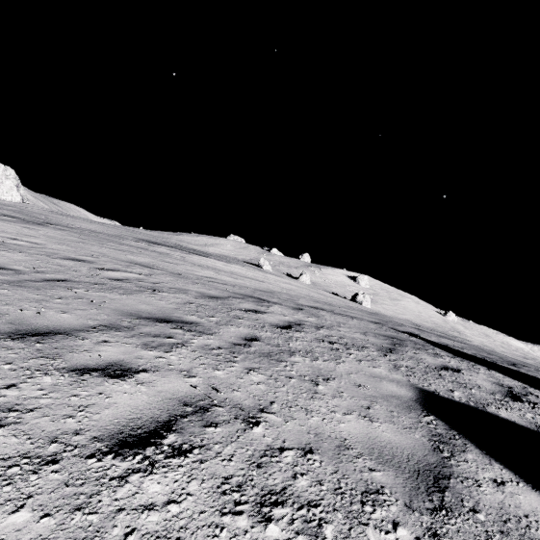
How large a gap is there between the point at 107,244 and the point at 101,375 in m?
11.8

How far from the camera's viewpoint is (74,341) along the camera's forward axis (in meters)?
3.47

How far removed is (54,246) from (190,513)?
10.3 metres

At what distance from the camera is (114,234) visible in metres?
19.2

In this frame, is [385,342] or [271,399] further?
[385,342]

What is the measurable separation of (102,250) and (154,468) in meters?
10.8

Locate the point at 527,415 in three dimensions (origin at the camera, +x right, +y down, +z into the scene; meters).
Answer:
(3.73, 2.12, 4.30)

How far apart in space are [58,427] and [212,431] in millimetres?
1054

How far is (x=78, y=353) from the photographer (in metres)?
3.20

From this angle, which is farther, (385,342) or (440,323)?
(440,323)

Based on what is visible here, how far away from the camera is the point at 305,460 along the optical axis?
2.28m

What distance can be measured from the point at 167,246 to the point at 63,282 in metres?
15.0

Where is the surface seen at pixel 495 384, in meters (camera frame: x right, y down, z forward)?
(4.18, 2.14, 5.53)

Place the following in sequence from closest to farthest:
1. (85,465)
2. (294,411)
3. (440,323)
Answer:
(85,465) < (294,411) < (440,323)

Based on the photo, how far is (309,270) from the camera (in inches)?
2900

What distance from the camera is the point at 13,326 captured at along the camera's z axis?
350cm

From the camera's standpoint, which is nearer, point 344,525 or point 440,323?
point 344,525

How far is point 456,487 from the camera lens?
2335mm

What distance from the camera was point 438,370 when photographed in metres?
5.57

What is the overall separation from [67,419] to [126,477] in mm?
724

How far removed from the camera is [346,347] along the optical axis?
18.6ft

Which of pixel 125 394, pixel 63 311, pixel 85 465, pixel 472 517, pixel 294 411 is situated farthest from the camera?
pixel 63 311

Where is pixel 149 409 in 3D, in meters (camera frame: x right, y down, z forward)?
(-0.98, 1.15, 2.51)
